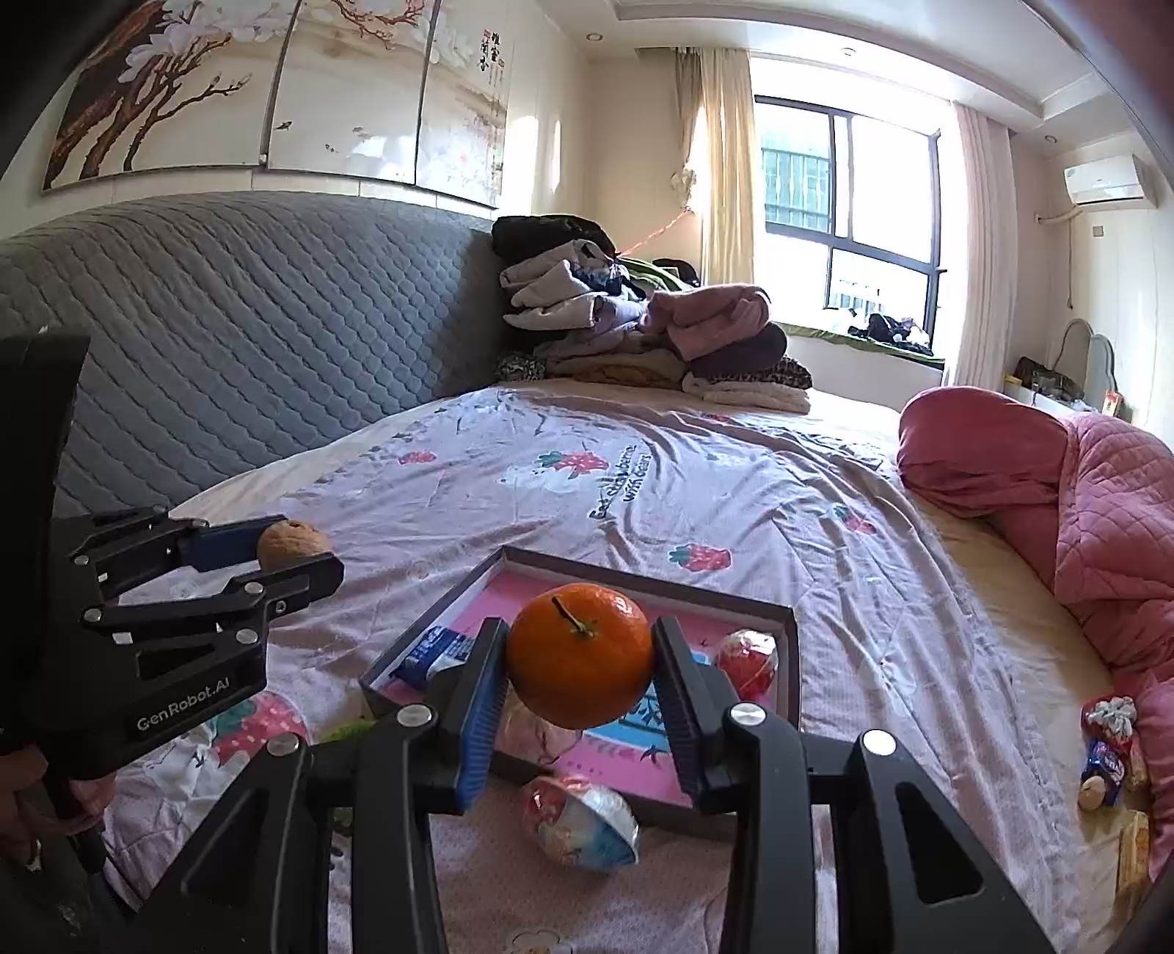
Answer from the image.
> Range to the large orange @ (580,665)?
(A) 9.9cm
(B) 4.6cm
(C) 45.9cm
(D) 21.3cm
A
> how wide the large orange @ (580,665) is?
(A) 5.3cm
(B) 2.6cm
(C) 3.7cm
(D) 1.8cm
C
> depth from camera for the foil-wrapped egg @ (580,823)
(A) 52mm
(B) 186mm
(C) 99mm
B
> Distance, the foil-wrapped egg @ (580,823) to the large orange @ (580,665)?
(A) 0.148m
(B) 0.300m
A
